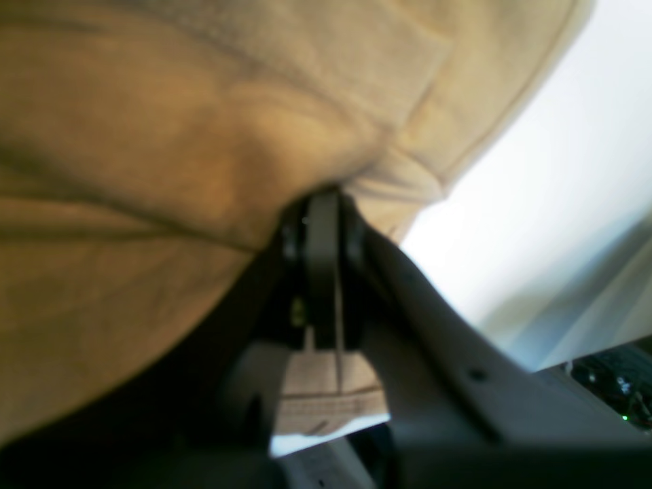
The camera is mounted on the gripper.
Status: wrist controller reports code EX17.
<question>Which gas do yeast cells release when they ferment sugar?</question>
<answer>Carbon dioxide</answer>
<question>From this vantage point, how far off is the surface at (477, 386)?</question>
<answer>5.5 centimeters</answer>
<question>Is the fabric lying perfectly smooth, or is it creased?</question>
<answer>It is creased.</answer>
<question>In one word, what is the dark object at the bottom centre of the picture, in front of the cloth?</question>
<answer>Gripper</answer>
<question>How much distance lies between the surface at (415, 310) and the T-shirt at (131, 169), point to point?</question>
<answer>7.1 centimeters</answer>
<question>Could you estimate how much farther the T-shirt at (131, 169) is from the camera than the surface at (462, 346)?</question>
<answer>2.3 centimeters</answer>
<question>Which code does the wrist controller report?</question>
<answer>EX17</answer>
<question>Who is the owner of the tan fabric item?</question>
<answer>The photo cannot tell.</answer>
